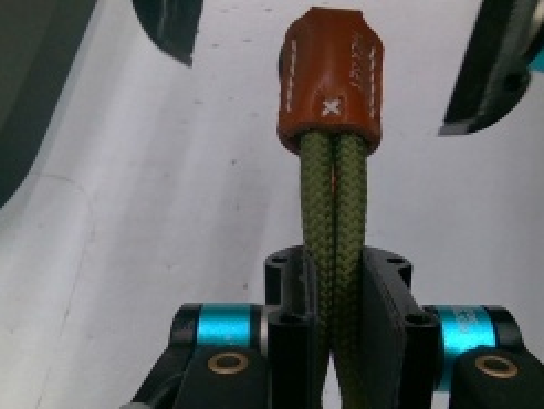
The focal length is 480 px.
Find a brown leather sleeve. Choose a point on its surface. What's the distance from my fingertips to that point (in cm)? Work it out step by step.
Where the fingertips would meet: at (328, 297), depth: about 11.4 cm
Brown leather sleeve: at (330, 51), depth: about 9.4 cm
Forward = object depth - fingertip depth = 9.4 - 11.4 = -2.0 cm
Right of the fingertips: about -0.1 cm
Down from the fingertips: about -4.9 cm
Straight-line distance = sqrt(forward^2 + right^2 + down^2) = sqrt((-2.0)^2 + (-0.1)^2 + (-4.9)^2) = 5.3 cm
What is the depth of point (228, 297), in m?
0.225
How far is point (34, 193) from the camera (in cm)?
24.5
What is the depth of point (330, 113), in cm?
9.0
